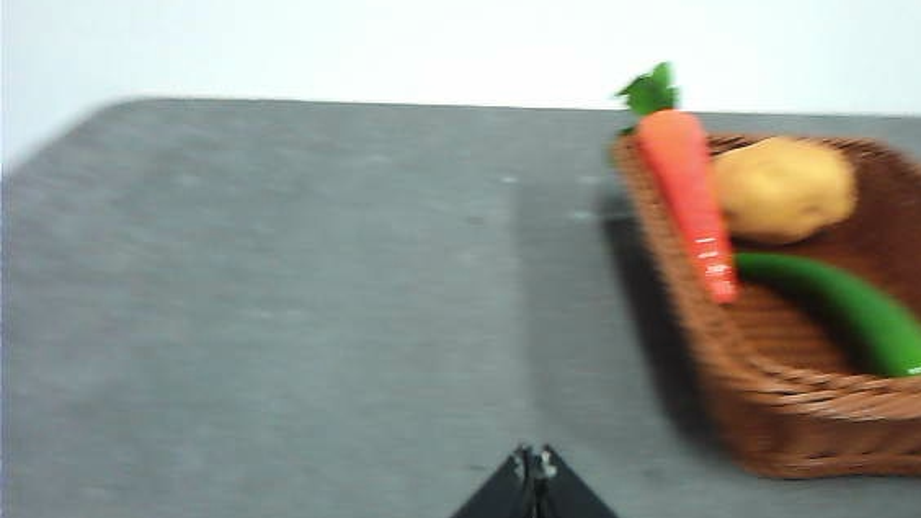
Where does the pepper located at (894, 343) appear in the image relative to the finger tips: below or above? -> above
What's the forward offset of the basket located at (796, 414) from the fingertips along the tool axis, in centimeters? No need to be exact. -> about 11 cm
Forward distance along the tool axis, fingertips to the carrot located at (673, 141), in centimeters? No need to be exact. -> about 33 cm
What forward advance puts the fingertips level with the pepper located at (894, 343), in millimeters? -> about 185 mm
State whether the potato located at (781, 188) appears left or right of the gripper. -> right
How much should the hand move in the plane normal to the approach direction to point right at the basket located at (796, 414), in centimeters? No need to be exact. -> 9 cm to the right and 5 cm down
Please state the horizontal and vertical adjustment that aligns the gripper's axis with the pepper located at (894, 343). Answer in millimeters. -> 156 mm to the right and 51 mm down
